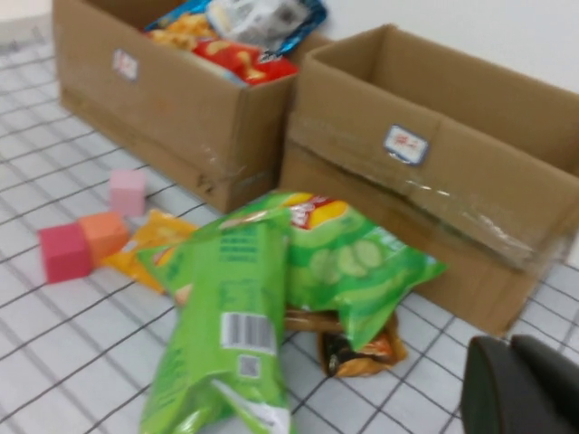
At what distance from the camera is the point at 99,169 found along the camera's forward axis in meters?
0.624

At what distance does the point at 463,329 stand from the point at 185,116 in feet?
1.140

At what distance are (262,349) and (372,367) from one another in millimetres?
130

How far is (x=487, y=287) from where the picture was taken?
0.500 m

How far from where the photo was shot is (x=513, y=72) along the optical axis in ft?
1.881

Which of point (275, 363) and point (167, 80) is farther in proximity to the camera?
point (167, 80)

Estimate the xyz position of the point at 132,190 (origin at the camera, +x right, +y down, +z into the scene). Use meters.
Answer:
(-0.156, -0.039, 0.553)

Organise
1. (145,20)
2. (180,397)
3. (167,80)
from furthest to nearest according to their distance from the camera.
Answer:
(145,20) → (167,80) → (180,397)

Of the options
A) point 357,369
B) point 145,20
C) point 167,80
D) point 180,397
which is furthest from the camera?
point 145,20

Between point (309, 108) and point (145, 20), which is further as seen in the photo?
point (145, 20)

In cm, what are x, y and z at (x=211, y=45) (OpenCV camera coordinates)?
(-8.5, -20.4, 61.3)

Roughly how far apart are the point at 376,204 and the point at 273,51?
0.268 m

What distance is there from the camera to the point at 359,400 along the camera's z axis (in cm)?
44.2

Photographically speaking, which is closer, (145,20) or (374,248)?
(374,248)

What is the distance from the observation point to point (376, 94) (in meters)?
0.475

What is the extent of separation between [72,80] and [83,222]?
0.254m

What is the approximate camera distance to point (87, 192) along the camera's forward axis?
1.935 feet

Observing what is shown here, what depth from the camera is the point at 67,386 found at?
1.338 ft

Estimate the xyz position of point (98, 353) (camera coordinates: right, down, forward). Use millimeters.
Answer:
(-149, 98, 434)

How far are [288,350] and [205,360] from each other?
0.410ft

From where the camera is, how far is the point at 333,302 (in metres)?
0.436

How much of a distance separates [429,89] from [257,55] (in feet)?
0.661

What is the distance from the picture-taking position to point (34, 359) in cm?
42.1
